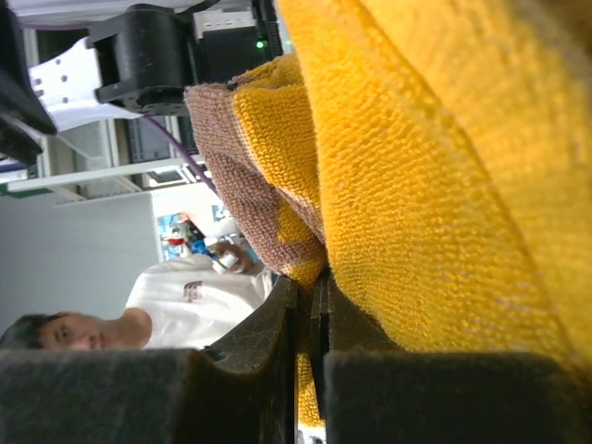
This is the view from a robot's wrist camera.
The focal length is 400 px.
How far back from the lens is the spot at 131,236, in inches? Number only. 98.5
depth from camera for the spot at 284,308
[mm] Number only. 101
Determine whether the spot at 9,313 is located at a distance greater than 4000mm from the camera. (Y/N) N
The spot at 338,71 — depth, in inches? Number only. 3.5
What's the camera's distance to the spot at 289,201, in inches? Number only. 5.1
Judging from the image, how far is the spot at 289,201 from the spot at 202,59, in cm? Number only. 29.8
